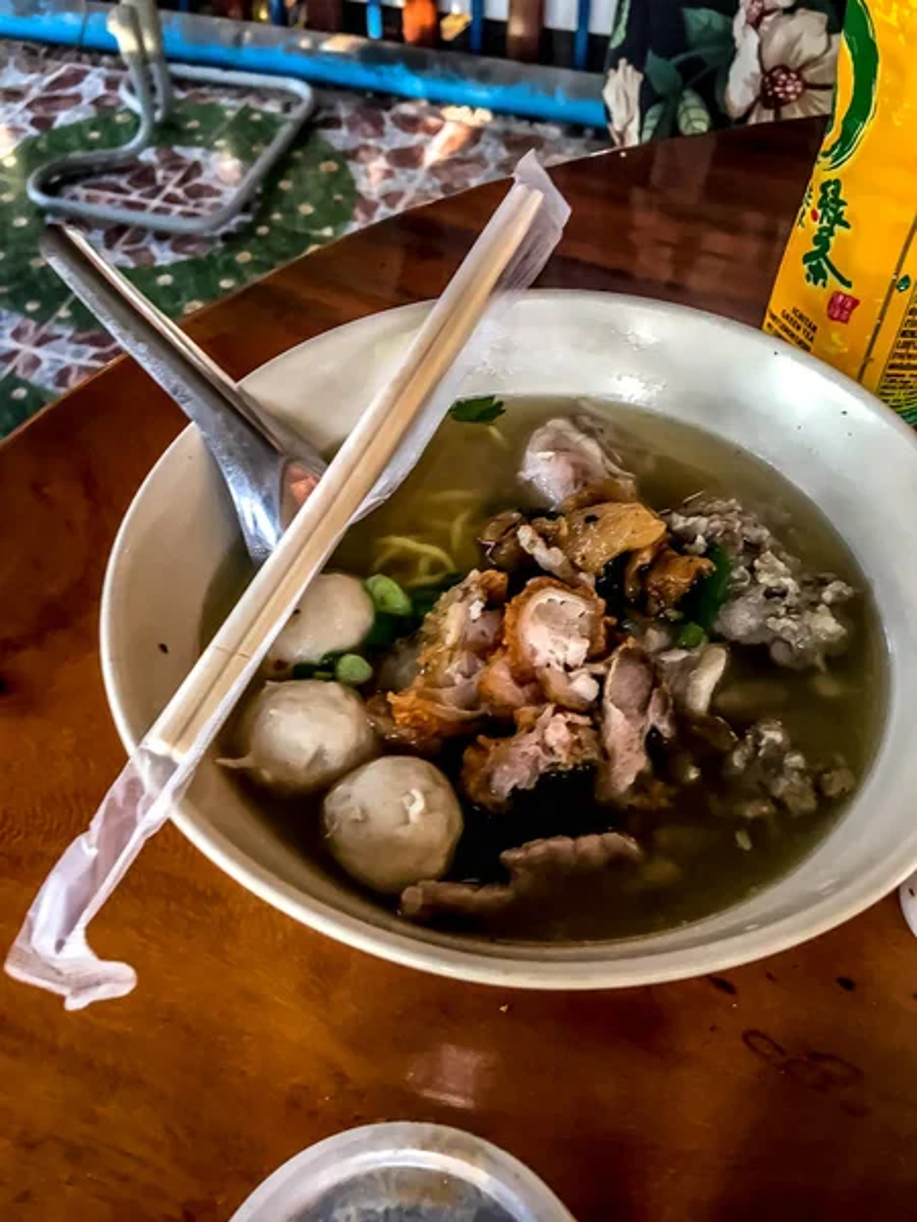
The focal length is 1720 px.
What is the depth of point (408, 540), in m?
0.542
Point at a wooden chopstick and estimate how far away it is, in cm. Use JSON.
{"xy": [341, 489], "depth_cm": 43.9}
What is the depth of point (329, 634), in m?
0.493
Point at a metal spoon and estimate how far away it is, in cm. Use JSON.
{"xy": [200, 394], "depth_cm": 48.4}
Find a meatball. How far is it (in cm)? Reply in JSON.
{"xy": [304, 736], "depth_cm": 46.3}
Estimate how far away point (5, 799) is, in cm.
47.3
